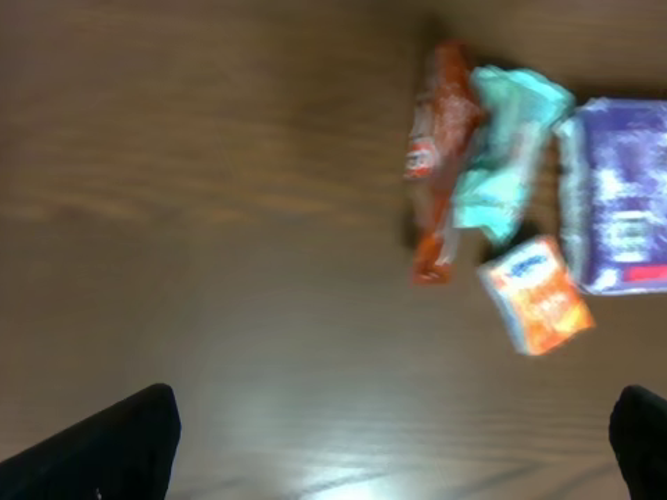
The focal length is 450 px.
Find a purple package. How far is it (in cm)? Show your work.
Location: (663, 159)
Opposite edges: (662, 102), (662, 290)
Size in the image = 290 − 102 = 188 px
Actual size ≈ 12.8 cm
Distance = focal length × actual size ÷ size in the image = 450 × 12.8 ÷ 188 = 30.6 cm
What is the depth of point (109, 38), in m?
0.303
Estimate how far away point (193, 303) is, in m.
0.312
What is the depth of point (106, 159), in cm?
30.4
